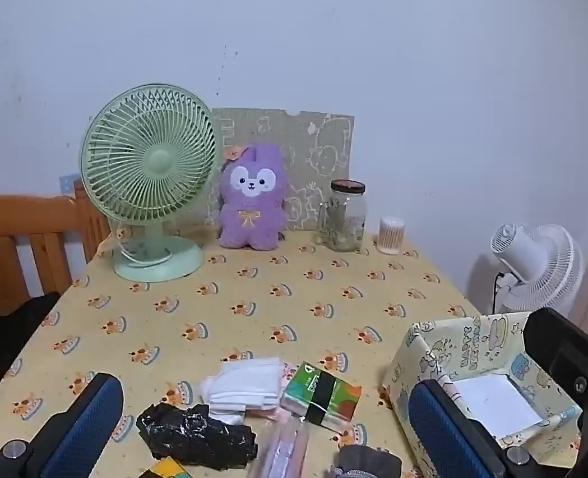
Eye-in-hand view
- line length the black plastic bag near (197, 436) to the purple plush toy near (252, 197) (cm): 50.9
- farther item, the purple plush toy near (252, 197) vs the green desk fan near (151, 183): purple plush toy
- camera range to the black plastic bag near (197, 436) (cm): 24.5
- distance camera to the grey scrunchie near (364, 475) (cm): 21.8
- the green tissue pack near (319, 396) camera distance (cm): 31.2
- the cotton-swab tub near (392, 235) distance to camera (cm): 72.6
